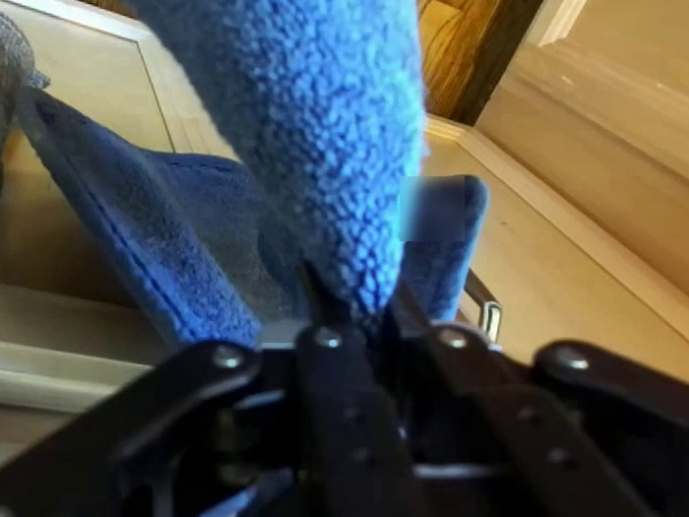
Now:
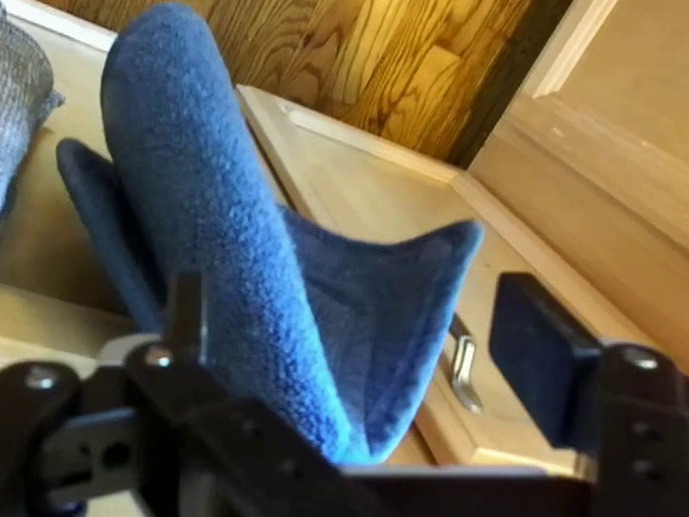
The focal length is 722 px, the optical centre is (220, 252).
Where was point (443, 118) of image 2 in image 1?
[445, 75]
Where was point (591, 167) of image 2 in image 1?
[604, 115]
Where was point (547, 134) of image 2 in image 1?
[556, 83]
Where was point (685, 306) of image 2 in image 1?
out of view
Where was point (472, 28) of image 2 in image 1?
out of view
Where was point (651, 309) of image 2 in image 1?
[675, 259]
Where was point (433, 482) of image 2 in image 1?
on the gripper
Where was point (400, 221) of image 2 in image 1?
hidden
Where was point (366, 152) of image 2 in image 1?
hidden
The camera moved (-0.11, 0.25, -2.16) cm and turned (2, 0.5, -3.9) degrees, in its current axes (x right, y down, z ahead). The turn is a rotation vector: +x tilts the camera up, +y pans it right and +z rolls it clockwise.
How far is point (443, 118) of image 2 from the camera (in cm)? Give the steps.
Same point in image 1: (445, 75)
Lens distortion: small
With the camera's turn undone = (445, 75) rotated by (-2, -0.5, 3.9) degrees = (447, 117)
Parallax in x = 447 − 443 = 4 px, too small to triangulate
Depth ≈ 103.0 cm
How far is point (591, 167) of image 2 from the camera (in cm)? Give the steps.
Same point in image 1: (604, 115)
Lens distortion: small
With the camera's turn undone = (604, 115) rotated by (-2, -0.5, 3.9) degrees = (601, 167)
Parallax in x = 601 − 591 = 10 px
Pixels from centre = 601 − 220 = 381 px
Depth = (focal length × move right − pixels from centre × move ahead) / parallax = (722 × (-0.11) − 381 × (-2.16)) / 10 = (-79.42 − (-822.96)) / 10 = 743.54 / 10 = 74.4 cm
